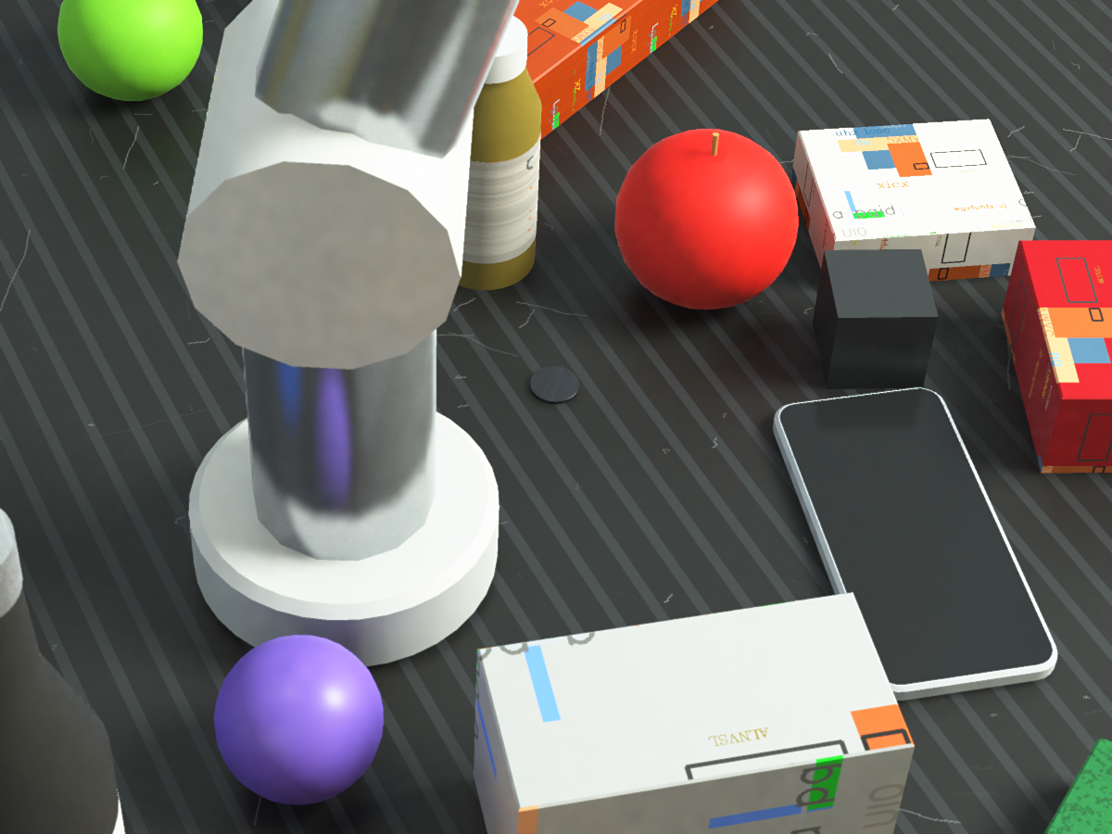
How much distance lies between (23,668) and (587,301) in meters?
0.426

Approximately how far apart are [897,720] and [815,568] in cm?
14.4

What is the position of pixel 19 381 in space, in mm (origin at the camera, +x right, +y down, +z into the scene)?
(-213, -14, 947)

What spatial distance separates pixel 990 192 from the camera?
3.309 ft

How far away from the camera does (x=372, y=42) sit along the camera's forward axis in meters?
0.681

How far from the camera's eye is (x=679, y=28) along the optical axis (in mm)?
1123

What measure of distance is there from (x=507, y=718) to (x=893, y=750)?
122 mm

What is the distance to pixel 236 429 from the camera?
885 millimetres

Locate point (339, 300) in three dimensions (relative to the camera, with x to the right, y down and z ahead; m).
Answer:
(-0.067, -0.036, 0.733)

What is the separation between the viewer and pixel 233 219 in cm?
71.0

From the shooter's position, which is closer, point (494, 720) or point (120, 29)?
point (494, 720)

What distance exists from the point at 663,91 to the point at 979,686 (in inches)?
14.08

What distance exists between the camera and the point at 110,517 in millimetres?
899

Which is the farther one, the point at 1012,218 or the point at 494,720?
the point at 1012,218

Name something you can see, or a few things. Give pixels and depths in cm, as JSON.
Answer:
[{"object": "block", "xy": [874, 319], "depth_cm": 93.5}]

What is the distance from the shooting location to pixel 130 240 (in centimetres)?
100.8

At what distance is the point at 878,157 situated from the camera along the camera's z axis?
1021 mm

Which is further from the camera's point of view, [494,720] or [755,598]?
[755,598]
